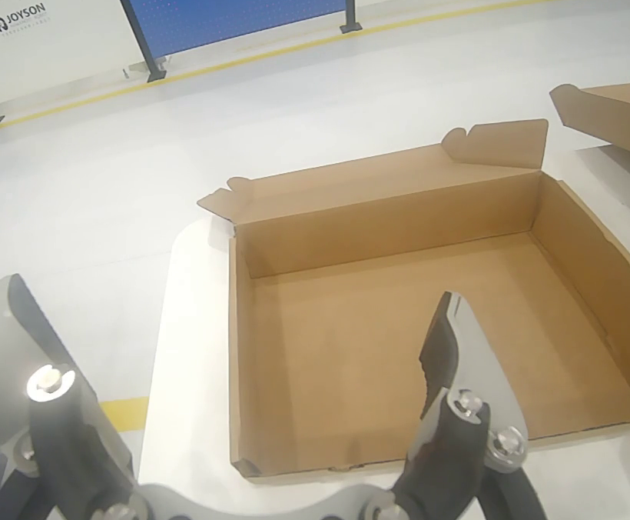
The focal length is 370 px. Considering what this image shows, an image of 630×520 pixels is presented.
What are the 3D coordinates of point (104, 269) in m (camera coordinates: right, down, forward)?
(-0.902, 0.038, 1.467)

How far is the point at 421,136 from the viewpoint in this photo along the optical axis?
6.076 ft

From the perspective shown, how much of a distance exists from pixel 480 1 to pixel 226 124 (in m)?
2.190

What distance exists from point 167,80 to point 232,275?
3.043 m

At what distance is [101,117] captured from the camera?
250.4 centimetres

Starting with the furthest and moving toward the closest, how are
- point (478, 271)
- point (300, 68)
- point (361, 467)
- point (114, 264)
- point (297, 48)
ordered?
point (297, 48) > point (300, 68) > point (114, 264) > point (478, 271) > point (361, 467)

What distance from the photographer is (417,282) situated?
38.8 cm

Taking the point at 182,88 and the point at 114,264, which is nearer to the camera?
the point at 114,264

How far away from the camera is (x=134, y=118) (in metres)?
2.396

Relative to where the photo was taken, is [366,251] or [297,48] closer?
[366,251]

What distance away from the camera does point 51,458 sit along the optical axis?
0.059 meters

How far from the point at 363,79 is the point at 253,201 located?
209.0cm

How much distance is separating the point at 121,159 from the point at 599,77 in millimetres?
2613

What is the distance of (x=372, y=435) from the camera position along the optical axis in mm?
292

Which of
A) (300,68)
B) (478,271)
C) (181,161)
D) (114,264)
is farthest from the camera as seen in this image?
(300,68)

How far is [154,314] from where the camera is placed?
4.252 feet

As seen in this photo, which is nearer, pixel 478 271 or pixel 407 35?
pixel 478 271

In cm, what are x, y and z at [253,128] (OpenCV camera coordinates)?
(-34.5, -74.2, 208.9)

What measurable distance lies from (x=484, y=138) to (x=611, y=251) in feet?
0.790

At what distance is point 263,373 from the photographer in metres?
0.333

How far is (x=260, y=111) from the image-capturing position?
7.259 feet

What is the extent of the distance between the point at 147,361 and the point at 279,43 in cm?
268.8

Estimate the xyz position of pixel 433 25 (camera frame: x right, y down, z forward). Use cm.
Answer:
(82.3, -163.0, 272.0)
